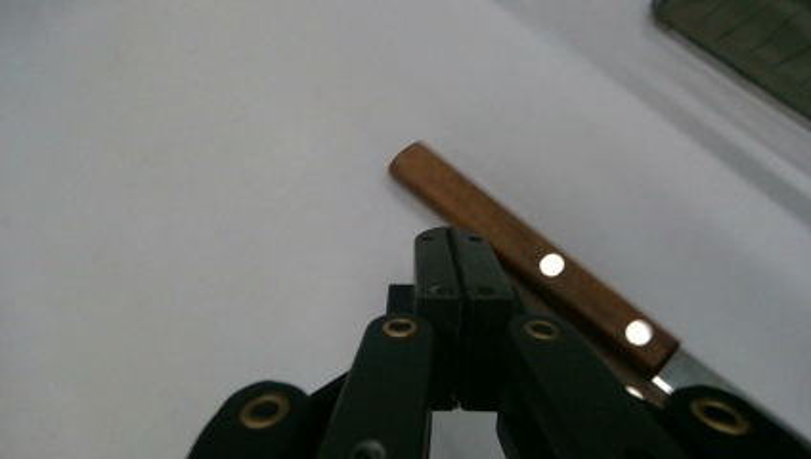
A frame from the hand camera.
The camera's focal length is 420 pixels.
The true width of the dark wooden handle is 0.5 inches.
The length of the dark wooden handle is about 3.7 inches.
